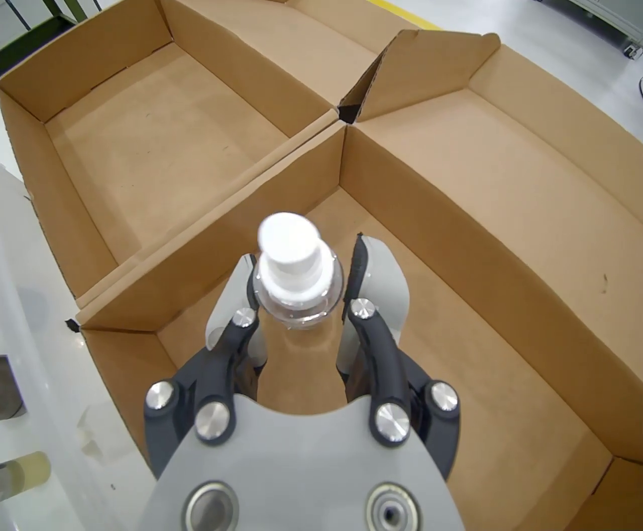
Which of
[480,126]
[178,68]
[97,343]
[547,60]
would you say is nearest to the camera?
[97,343]

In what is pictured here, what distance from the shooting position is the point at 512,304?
0.152 meters

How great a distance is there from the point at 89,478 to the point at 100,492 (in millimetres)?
13

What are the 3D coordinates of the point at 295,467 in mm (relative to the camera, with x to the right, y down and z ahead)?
(-4, 45, 49)

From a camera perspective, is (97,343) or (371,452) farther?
(97,343)

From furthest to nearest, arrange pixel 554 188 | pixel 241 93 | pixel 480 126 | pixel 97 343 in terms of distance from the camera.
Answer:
1. pixel 241 93
2. pixel 480 126
3. pixel 554 188
4. pixel 97 343

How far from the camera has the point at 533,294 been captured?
5.31 inches

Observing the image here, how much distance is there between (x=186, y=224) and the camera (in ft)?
0.475

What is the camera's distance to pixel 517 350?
0.171m

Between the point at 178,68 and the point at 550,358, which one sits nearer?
the point at 550,358

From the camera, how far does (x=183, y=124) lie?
0.841 feet

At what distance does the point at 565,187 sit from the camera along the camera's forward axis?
18.7cm

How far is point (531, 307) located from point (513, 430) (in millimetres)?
94

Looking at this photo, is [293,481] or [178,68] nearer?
[293,481]

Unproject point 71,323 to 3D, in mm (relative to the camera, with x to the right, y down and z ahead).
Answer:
(-209, 58, 193)

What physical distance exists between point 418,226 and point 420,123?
8.1 cm

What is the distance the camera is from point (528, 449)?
0.152 m

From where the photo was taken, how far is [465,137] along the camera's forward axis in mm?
188

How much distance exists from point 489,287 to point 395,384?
0.447 feet

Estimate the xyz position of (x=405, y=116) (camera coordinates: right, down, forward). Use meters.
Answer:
(0.071, -0.109, 0.183)

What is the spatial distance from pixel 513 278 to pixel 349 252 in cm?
11.3

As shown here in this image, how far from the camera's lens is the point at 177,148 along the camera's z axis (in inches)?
9.66

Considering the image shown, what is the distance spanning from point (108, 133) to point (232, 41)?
176 millimetres
